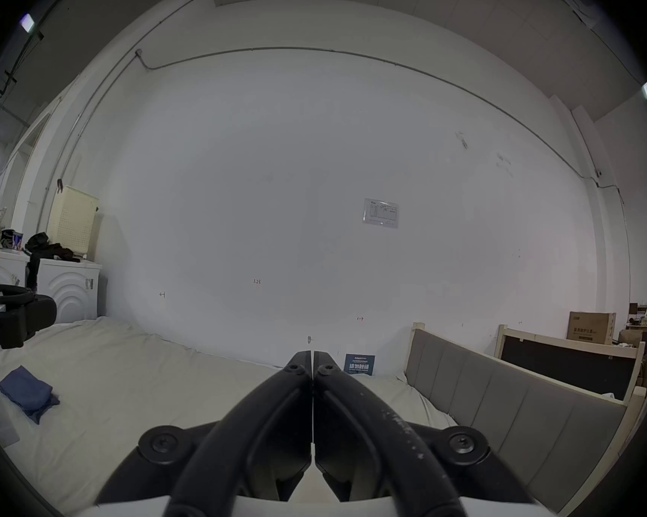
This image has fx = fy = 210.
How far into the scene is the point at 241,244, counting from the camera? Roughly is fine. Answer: 47 in or so.
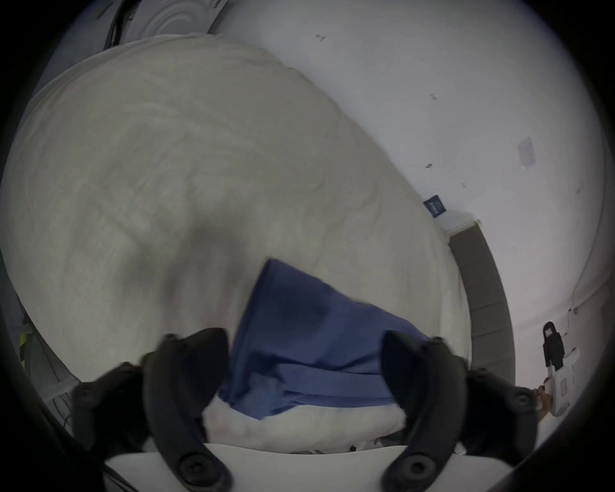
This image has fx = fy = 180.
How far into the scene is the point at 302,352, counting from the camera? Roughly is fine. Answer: 7 in or so.
